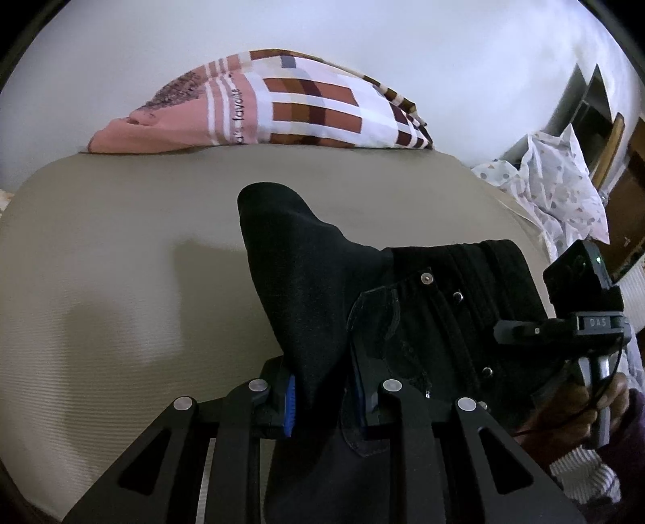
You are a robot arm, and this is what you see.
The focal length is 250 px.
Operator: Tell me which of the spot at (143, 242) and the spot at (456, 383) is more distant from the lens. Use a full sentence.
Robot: Comparing the spot at (456, 383) and the spot at (143, 242), the more distant object is the spot at (143, 242).
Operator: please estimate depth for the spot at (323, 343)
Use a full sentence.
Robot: The distance between the lens and the spot at (323, 343) is 10.8 centimetres.
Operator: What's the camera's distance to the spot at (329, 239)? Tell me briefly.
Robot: The depth at the spot at (329, 239) is 12.9 centimetres.
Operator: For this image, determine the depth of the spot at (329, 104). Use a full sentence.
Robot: The z-distance from the camera to the spot at (329, 104) is 34.3 centimetres.
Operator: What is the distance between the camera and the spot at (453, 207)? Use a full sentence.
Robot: The spot at (453, 207) lies at roughly 41.1 centimetres from the camera.
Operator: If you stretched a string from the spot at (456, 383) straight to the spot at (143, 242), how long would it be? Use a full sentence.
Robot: As the crow flies, the spot at (456, 383) to the spot at (143, 242) is 31.3 centimetres.
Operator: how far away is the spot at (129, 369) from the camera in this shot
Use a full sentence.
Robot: Measured from the camera, the spot at (129, 369) is 14.3 centimetres away.
